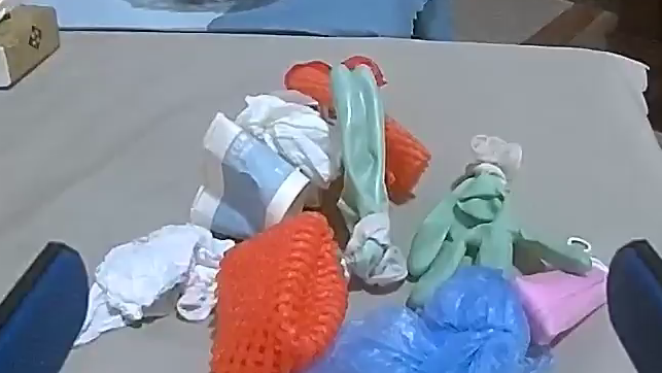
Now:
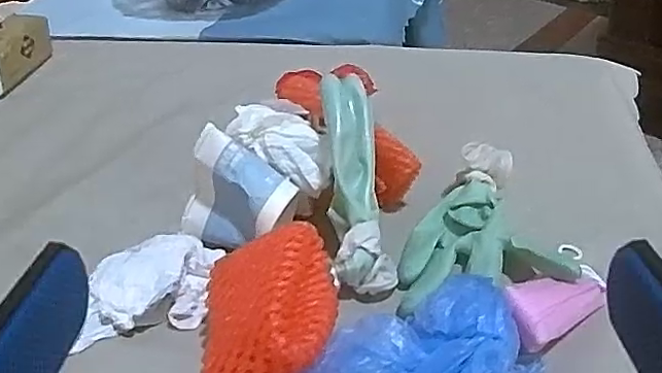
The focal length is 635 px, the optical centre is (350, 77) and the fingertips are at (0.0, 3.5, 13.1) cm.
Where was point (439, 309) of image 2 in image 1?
[448, 301]
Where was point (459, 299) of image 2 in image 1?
[469, 291]
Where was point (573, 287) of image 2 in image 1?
[583, 280]
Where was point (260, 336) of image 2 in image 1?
[269, 327]
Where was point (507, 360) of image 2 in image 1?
[517, 352]
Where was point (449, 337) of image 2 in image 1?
[459, 329]
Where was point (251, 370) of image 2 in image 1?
[261, 361]
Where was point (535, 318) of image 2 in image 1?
[545, 311]
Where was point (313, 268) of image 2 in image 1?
[323, 259]
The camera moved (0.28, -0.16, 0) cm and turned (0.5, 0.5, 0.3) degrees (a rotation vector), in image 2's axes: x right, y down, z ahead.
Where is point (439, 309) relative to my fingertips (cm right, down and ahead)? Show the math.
Same point in image 1: (448, 301)
Lens distortion: too large to triangulate
Depth ≈ 30.5 cm
Right of the camera ≈ 4.5 cm
Down from the camera ≈ 11.8 cm
From the fingertips = (right, down, depth) - fingertips = (4.5, 11.8, 30.5) - (0.0, 3.5, 13.1) = (4.5, 8.3, 17.4) cm
Is that point where the fingertips would close? no
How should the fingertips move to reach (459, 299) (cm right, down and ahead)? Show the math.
Same point in image 1: (469, 291)
Lens distortion: too large to triangulate
Depth ≈ 30.6 cm
Right of the camera ≈ 5.6 cm
Down from the camera ≈ 11.3 cm
From the fingertips = (right, down, depth) - fingertips = (5.6, 11.3, 30.6) - (0.0, 3.5, 13.1) = (5.6, 7.8, 17.5) cm
Is that point where the fingertips would close? no
